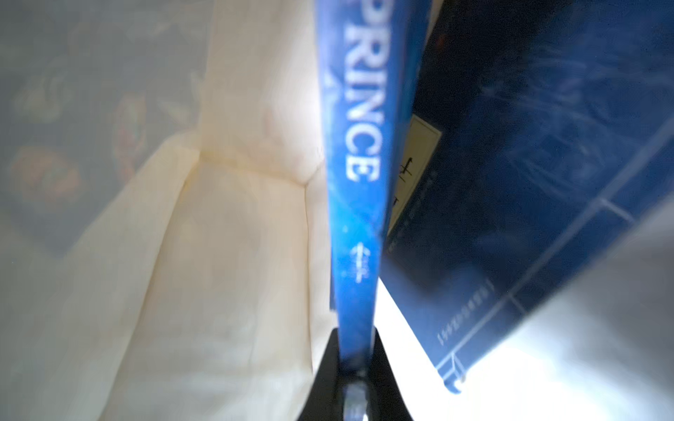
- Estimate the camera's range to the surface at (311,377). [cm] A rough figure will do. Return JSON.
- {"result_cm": 20}
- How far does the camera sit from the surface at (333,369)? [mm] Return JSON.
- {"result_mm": 71}
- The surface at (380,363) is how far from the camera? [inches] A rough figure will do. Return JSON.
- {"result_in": 3}
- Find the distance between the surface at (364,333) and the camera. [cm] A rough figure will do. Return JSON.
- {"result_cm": 6}
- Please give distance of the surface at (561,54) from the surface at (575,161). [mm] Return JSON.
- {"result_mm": 29}
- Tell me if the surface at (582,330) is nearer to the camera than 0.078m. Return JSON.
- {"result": false}
